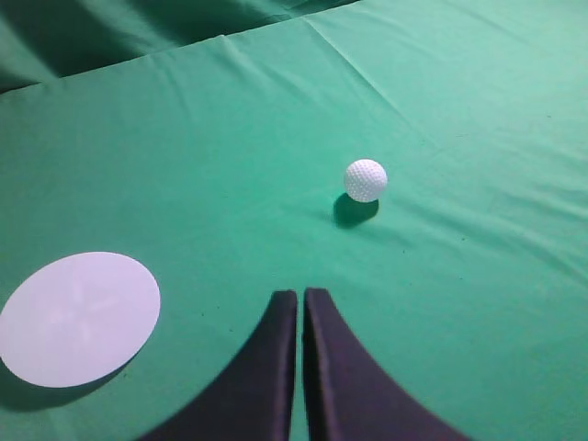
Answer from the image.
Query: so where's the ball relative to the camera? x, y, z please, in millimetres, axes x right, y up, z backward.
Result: (64, 24, -402)
